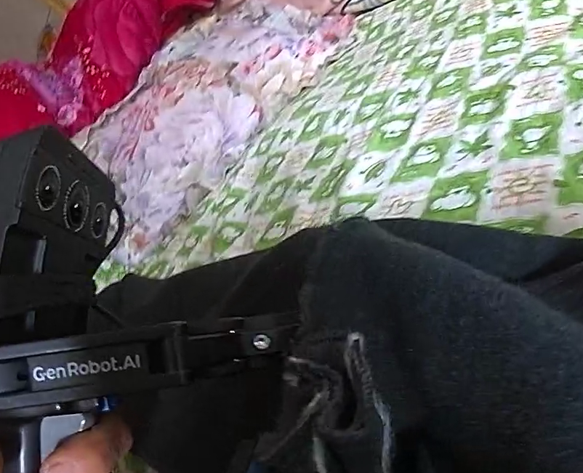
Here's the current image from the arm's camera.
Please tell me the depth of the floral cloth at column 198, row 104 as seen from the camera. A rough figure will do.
approximately 60 cm
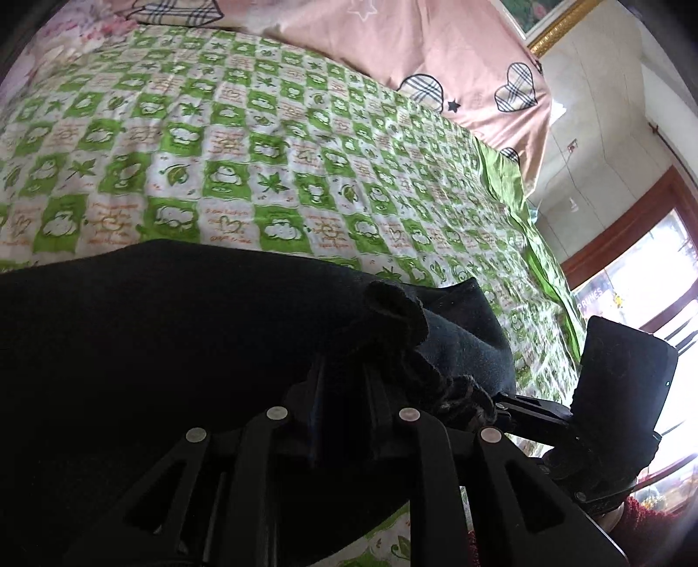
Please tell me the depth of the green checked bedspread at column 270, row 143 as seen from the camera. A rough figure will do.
approximately 22 cm
